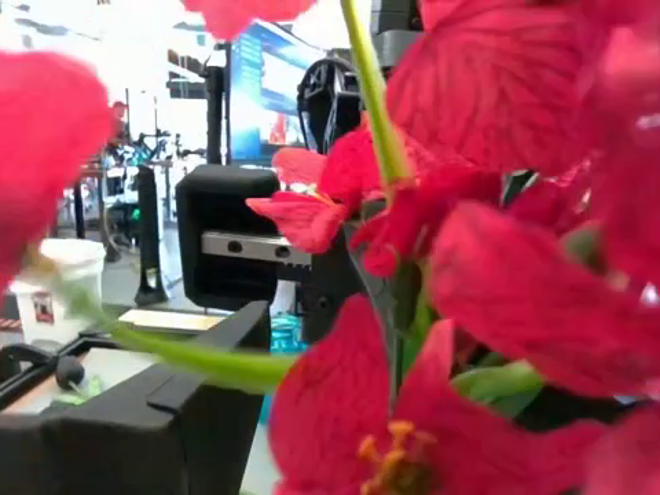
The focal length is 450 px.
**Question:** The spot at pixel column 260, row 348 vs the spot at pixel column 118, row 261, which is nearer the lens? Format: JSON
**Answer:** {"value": "spot at pixel column 260, row 348"}

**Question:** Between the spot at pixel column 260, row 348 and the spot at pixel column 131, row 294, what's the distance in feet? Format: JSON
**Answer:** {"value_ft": 11.5}

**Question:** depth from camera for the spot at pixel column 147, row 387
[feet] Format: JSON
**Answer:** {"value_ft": 0.2}

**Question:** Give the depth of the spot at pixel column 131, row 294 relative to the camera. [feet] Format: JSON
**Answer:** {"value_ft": 10.7}

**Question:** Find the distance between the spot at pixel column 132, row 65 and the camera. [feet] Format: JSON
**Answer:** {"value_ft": 15.3}

